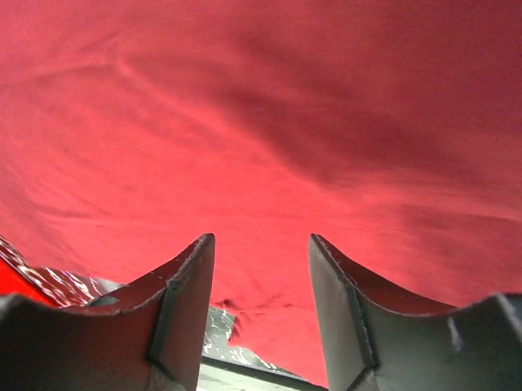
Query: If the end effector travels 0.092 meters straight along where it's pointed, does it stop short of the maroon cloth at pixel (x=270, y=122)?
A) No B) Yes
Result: A)
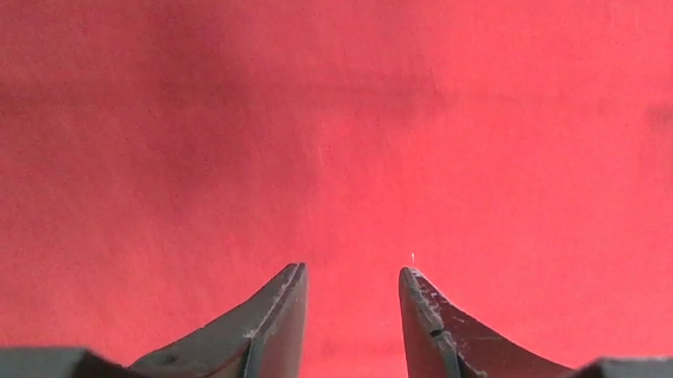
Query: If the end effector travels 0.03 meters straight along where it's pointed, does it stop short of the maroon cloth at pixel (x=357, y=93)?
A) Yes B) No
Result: A)
